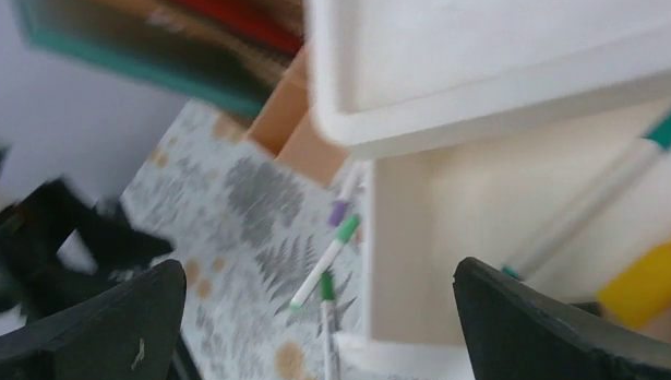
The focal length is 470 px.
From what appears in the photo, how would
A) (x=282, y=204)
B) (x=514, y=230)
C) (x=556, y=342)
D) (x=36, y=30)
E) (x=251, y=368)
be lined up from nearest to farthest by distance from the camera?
(x=556, y=342)
(x=514, y=230)
(x=36, y=30)
(x=251, y=368)
(x=282, y=204)

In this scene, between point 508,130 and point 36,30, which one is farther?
point 36,30

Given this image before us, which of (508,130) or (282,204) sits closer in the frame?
(508,130)

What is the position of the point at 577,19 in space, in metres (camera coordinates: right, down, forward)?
(0.092, -0.065, 0.185)

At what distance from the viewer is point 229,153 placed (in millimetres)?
671

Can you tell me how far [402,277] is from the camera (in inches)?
9.54

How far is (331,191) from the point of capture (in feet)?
1.78

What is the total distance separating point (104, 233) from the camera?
425 millimetres

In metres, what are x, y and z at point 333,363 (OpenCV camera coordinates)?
(-0.003, 0.173, 0.465)

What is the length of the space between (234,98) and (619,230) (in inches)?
15.20

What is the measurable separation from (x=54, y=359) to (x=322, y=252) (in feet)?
1.48

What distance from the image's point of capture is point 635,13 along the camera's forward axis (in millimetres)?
173

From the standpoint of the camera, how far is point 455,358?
18.5 cm

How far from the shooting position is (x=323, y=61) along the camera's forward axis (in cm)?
23.8

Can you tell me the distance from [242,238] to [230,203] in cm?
6.1

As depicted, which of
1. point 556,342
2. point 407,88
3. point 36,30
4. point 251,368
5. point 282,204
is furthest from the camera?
point 282,204

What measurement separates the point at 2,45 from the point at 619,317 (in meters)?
0.76

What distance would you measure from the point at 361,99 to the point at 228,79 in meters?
0.36

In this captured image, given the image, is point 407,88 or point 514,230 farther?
point 514,230

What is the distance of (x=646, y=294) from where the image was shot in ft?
0.65

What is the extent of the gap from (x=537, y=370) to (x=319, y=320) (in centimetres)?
42.0

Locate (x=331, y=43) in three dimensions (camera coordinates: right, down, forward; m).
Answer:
(-0.002, -0.073, 0.239)

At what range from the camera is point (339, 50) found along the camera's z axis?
0.24m
